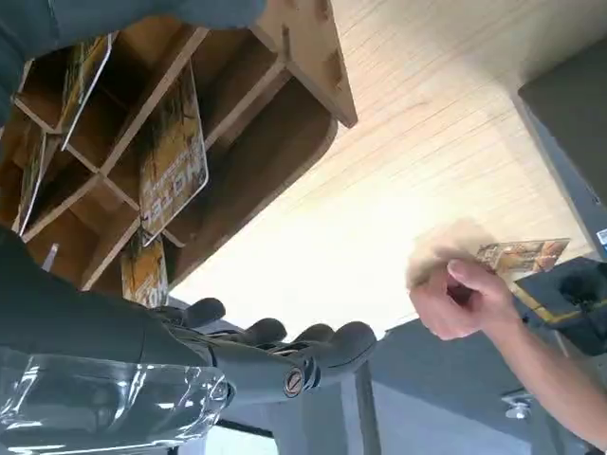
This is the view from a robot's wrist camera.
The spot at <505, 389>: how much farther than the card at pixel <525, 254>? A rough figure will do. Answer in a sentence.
From the camera, the spot at <505, 389> is more distant than the card at pixel <525, 254> by 250cm.

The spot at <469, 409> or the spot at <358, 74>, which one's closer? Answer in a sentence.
Between the spot at <358, 74> and the spot at <469, 409>, the one more in the foreground is the spot at <358, 74>.

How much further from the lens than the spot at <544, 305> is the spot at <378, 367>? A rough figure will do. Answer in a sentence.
The camera's distance to the spot at <378, 367> is greater than its distance to the spot at <544, 305> by 51cm.

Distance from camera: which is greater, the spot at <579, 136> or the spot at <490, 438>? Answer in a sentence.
Seen from the camera, of the spot at <579, 136> and the spot at <490, 438> the further one is the spot at <490, 438>.

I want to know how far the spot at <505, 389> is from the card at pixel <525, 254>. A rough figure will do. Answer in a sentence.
The actual distance between the spot at <505, 389> and the card at pixel <525, 254> is close to 298cm.

